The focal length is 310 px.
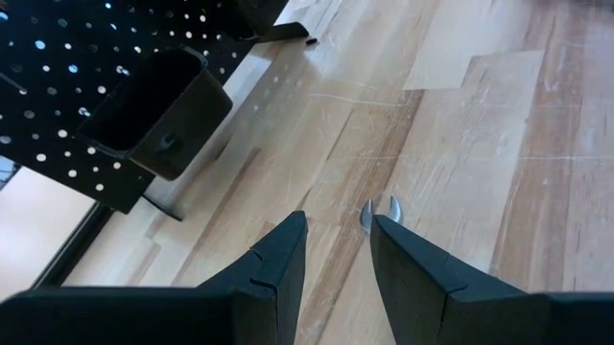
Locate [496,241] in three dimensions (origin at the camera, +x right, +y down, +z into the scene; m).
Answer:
(0.094, 0.033, 0.155)

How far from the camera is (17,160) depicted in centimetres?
25.8

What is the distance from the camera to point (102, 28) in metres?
0.285

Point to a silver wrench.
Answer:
(395, 211)

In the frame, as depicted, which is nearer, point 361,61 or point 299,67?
point 361,61

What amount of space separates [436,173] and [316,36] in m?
0.249

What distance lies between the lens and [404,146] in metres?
0.216

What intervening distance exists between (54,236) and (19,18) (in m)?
0.312

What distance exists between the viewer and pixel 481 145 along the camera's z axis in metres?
0.187

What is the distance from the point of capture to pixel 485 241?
6.19 inches

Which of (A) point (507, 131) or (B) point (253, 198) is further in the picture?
(B) point (253, 198)

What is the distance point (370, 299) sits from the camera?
0.562 ft

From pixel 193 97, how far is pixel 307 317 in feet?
0.572

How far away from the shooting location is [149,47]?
0.313m

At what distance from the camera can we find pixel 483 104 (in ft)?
0.659

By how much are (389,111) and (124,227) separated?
1.038ft

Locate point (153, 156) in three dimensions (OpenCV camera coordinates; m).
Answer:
(-0.118, -0.014, 0.234)

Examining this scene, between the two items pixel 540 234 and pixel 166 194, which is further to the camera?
pixel 166 194
